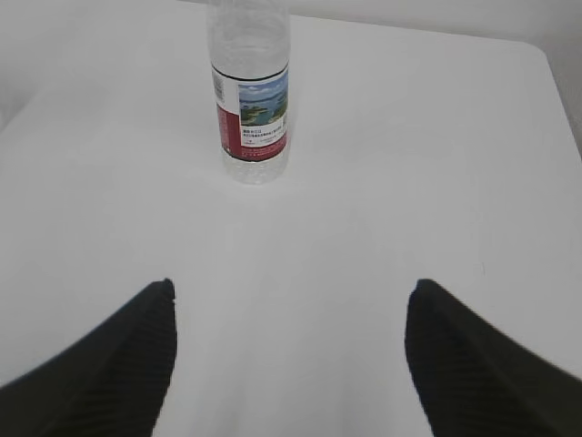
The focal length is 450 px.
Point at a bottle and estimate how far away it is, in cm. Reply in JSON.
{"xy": [249, 45], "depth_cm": 32.3}
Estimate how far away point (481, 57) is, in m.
0.582
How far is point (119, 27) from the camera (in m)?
0.582
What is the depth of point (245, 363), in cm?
32.9
